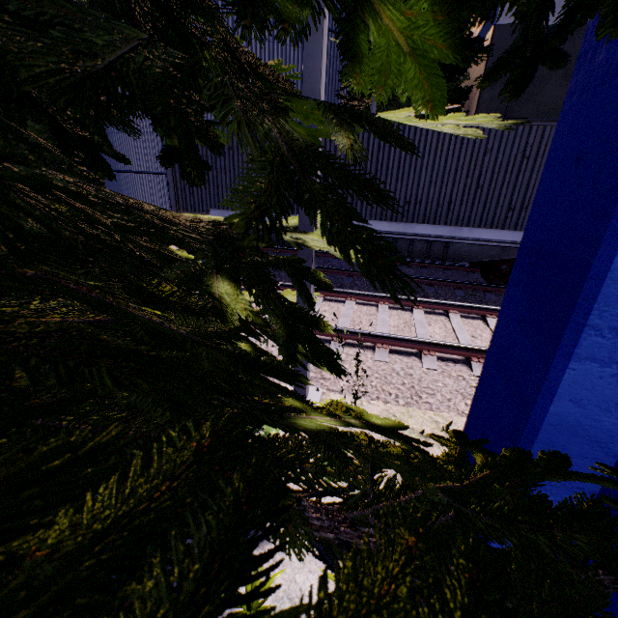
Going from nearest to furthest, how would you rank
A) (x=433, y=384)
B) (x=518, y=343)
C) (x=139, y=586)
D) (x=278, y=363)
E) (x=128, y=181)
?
(x=139, y=586) < (x=278, y=363) < (x=518, y=343) < (x=433, y=384) < (x=128, y=181)

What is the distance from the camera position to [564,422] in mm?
1853

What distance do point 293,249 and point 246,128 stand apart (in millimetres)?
11099

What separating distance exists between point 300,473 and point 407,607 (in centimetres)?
57

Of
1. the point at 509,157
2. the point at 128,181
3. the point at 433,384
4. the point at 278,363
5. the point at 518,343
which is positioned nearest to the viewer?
the point at 278,363

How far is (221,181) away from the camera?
923 centimetres

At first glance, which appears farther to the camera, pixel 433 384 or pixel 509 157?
pixel 509 157

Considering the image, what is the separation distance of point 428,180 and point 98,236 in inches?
327

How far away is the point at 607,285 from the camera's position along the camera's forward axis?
1.54 metres

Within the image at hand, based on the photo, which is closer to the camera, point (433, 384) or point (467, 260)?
point (433, 384)

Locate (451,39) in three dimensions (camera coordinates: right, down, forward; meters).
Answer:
(0.53, -1.00, 1.14)

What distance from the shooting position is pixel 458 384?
15.3 feet

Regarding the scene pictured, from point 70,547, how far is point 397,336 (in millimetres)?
5245

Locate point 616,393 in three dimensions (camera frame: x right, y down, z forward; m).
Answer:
(1.71, 0.47, 1.72)

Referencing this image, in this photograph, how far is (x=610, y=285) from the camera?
1533 mm

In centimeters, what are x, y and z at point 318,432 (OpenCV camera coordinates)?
(4, 52, 131)

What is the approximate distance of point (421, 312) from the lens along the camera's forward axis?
6914 mm

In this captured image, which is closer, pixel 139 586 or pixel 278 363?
pixel 139 586

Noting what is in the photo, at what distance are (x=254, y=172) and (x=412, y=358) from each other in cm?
498

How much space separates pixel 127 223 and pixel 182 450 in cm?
160

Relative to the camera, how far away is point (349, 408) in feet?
6.44

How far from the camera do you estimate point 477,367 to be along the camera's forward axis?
16.2 ft

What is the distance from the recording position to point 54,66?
0.62 metres
